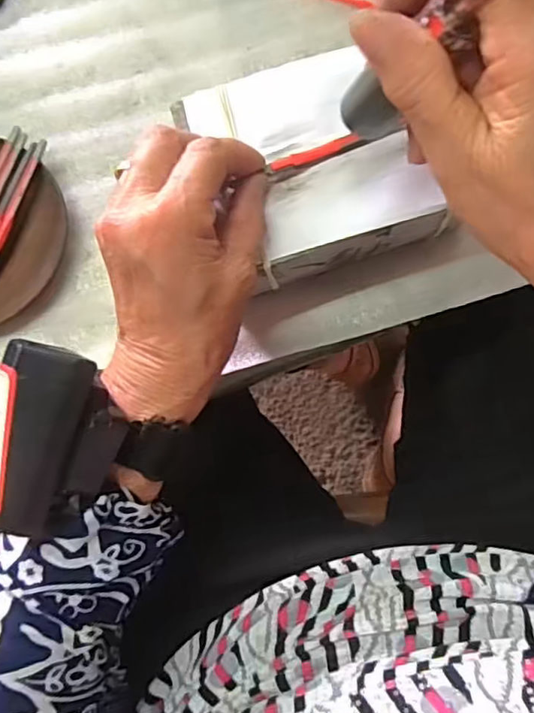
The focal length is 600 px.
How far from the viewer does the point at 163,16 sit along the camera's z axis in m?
0.368

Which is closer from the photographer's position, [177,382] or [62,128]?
[177,382]

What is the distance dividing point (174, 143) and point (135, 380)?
0.342ft

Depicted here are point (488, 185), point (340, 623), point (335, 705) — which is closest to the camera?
point (488, 185)

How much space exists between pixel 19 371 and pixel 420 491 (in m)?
0.309

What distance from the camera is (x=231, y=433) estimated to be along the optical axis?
0.451 meters

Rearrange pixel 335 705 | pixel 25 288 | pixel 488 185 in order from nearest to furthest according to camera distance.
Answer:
1. pixel 488 185
2. pixel 335 705
3. pixel 25 288

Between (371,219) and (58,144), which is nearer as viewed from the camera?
(371,219)

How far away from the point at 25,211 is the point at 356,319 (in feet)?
0.660

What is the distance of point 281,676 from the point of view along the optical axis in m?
0.277

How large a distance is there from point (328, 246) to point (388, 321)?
2.67 inches

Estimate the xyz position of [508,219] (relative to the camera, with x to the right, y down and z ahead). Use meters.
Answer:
(0.078, -0.045, 0.190)

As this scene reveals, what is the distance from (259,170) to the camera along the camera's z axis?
28.1cm

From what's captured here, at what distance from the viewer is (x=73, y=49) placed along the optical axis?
364 millimetres

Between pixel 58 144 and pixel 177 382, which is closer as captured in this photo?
pixel 177 382

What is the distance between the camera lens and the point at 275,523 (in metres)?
0.434

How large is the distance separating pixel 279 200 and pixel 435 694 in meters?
0.220

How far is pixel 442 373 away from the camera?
0.441 meters

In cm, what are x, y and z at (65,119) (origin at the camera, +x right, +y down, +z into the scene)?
(-12.3, -14.6, 35.8)

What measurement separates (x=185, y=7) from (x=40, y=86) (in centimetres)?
10.5

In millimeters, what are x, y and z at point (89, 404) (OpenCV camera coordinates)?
(-69, 18, 234)

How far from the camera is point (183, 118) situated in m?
0.299

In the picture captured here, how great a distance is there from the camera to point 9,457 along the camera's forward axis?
224mm
